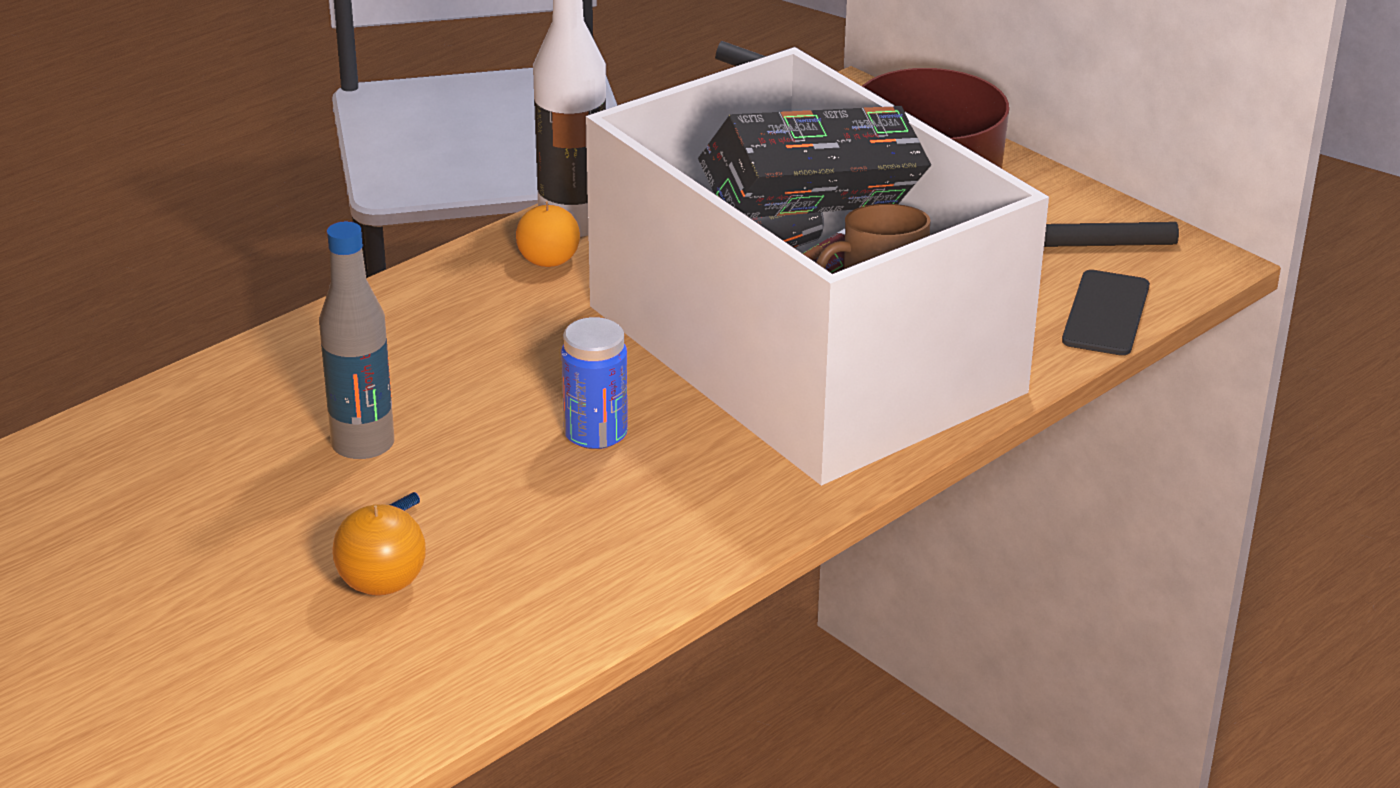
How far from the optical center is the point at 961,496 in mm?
3071

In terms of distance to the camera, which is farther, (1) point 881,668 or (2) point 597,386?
(1) point 881,668

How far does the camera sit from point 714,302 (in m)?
2.248

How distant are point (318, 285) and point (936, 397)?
2.132 metres

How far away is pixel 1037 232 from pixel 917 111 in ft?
1.754

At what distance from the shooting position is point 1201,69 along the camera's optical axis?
250.5cm

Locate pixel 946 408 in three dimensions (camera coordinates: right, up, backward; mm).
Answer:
(234, -14, -2263)

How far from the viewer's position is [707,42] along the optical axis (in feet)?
16.307

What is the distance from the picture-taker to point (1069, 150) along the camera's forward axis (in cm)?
269.2

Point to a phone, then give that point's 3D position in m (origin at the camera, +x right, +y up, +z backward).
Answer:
(1106, 312), at (0.416, 0.083, -2.436)

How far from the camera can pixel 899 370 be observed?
2192 mm

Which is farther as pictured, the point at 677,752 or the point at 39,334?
the point at 39,334

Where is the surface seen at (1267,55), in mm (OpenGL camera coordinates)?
(580, 346, -2434)

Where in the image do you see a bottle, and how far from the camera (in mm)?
(354,353), 2163 mm

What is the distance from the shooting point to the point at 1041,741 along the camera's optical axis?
3.145m

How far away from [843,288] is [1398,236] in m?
2.532

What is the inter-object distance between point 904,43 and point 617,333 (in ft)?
2.582

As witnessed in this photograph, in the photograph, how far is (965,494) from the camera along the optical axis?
3064 mm
